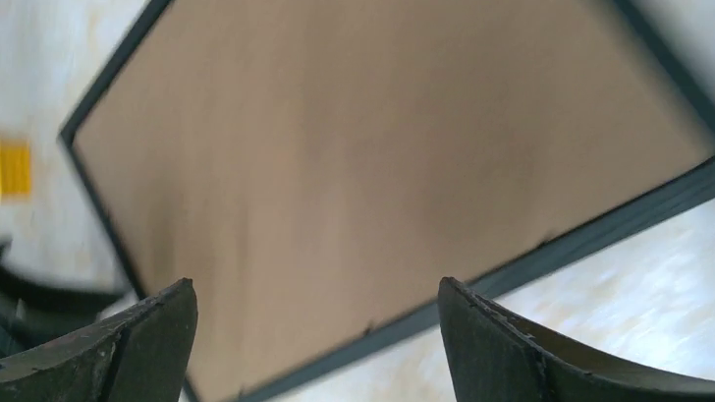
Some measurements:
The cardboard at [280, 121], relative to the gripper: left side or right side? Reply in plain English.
Horizontally, the cardboard is offset from the gripper to the left.

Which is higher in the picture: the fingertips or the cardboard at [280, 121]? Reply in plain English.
In the picture, the cardboard at [280, 121] appears higher than the fingertips.

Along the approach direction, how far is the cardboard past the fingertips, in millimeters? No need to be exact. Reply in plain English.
The gripper's remaining advance to be level with the cardboard is 187 millimeters.

